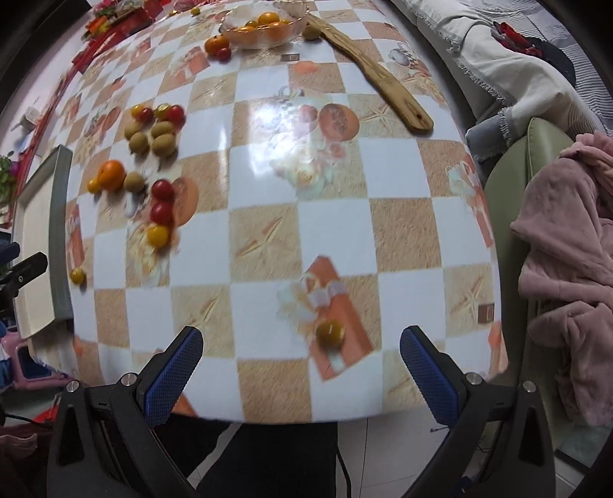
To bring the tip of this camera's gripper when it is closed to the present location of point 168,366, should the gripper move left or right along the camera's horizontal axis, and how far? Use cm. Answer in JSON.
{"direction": "left", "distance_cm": 5.1}

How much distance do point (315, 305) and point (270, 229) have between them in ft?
0.245

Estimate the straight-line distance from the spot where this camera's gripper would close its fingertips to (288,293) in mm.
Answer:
68

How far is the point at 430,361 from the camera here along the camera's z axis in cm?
7.5

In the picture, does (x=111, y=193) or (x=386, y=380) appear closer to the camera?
(x=386, y=380)

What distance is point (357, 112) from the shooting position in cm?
21.0

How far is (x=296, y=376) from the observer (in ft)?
0.606

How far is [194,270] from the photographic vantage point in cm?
20.1

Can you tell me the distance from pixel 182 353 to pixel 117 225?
22.0 cm

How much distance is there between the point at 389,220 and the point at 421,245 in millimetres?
37

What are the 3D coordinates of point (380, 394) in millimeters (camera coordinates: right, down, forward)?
(71, 119, 178)

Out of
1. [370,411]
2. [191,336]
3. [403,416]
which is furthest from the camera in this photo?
[403,416]

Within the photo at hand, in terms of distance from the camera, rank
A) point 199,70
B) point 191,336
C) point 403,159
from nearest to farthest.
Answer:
1. point 191,336
2. point 403,159
3. point 199,70

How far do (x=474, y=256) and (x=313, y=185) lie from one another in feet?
0.560

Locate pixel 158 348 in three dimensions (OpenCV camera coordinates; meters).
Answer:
(-0.143, 0.087, 0.193)

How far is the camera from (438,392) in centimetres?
6.5

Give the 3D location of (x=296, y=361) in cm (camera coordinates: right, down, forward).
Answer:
(-0.4, 8.4, 18.7)

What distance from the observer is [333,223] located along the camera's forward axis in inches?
7.84

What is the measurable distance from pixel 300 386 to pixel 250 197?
0.568 ft

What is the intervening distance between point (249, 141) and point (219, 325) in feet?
0.585

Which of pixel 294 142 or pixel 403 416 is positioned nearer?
pixel 294 142

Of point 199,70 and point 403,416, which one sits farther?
point 403,416

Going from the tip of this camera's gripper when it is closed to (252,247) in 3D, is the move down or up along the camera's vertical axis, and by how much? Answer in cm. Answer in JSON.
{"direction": "up", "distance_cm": 4.9}

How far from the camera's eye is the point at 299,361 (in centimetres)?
18.7

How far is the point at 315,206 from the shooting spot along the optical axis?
0.661 feet

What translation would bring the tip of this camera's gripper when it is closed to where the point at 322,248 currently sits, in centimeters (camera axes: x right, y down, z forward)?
(1.7, -4.8, 6.8)

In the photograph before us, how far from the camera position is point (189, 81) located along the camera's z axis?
0.741 ft
